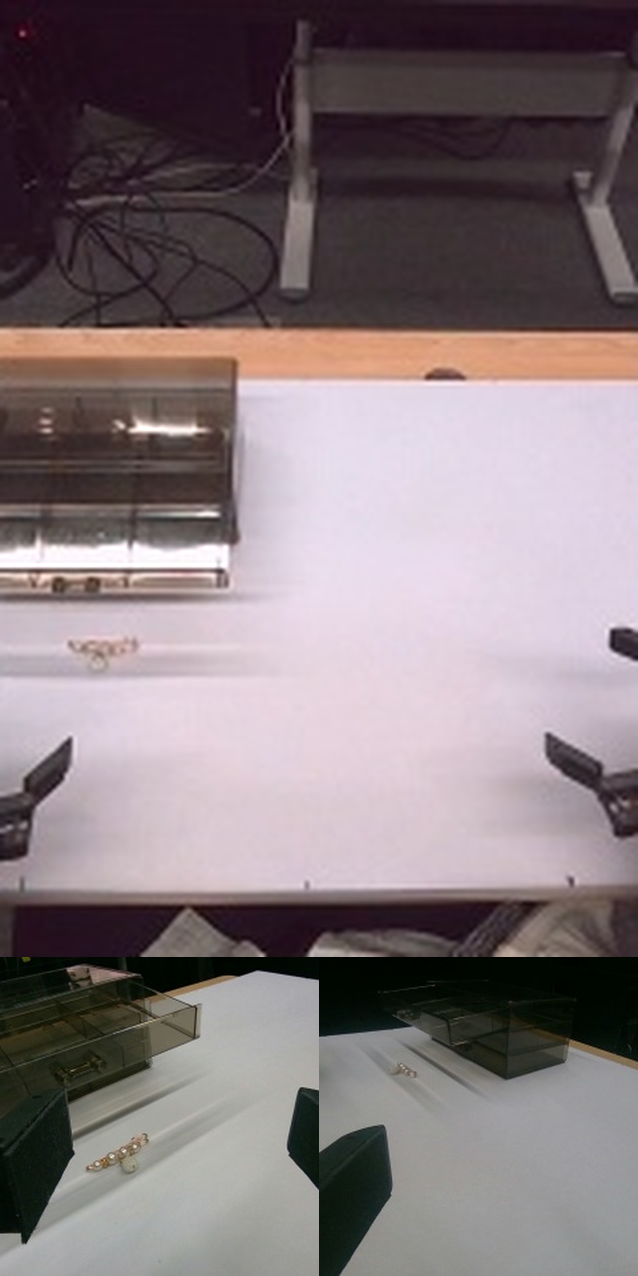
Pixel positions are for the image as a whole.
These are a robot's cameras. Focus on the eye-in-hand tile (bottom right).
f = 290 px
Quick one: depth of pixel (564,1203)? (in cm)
21.4 cm
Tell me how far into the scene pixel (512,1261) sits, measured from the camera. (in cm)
17.4 cm
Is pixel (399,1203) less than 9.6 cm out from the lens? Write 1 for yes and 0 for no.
0
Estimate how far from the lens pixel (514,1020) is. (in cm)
37.2 cm
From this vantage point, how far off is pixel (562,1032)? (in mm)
433 mm
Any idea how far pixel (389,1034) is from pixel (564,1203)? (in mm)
498 mm
